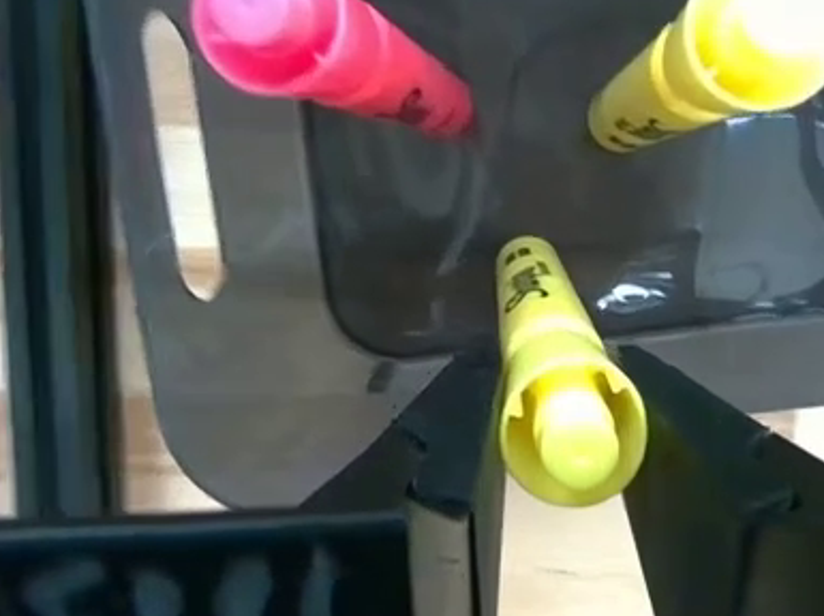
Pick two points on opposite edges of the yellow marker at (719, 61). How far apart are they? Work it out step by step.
Actual size ≈ 1.6 cm
Endpoints: (673, 21), (774, 110)
Apparent size = √((774 − 673)² + (110 − 21)²) = 135 px
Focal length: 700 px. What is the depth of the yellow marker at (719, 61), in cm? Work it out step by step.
Distance from the camera = focal length × actual size / apparent size = 700 × 1.6 / 135 = 8.3 cm
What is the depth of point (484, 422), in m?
0.077
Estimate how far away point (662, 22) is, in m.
0.194
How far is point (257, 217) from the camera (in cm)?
20.1
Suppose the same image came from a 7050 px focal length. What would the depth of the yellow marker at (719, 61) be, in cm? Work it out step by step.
Distance from the camera = focal length × actual size / apparent size = 7050 × 1.6 / 135 = 83.6 cm
